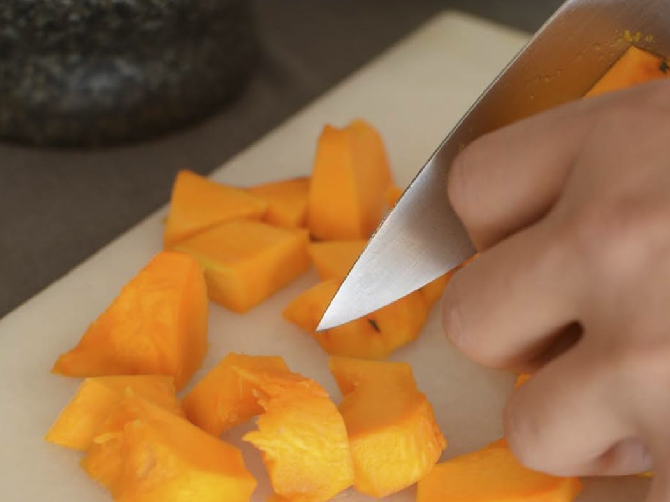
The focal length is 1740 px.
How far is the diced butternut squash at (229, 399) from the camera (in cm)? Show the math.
Opposite edges: (279, 356), (205, 430)
True size ≈ 2.0 cm
Apparent size = √((279 - 205)² + (430 - 356)²) = 105 px
Depth = focal length · true size / apparent size = 1740 · 2.0 / 105 = 33.1 cm
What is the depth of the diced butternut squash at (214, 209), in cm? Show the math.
Opposite edges: (163, 237), (265, 205)
True size ≈ 2.4 cm
Apparent size = √((265 - 163)² + (237 - 205)²) = 107 px
Depth = focal length · true size / apparent size = 1740 · 2.4 / 107 = 39.0 cm
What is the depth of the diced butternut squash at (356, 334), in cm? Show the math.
Opposite edges: (284, 310), (421, 329)
True size ≈ 2.9 cm
Apparent size = √((421 - 284)² + (329 - 310)²) = 138 px
Depth = focal length · true size / apparent size = 1740 · 2.9 / 138 = 36.6 cm
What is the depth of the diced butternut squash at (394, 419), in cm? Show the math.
Opposite edges: (351, 358), (380, 498)
True size ≈ 2.7 cm
Apparent size = √((380 - 351)² + (498 - 358)²) = 143 px
Depth = focal length · true size / apparent size = 1740 · 2.7 / 143 = 32.9 cm
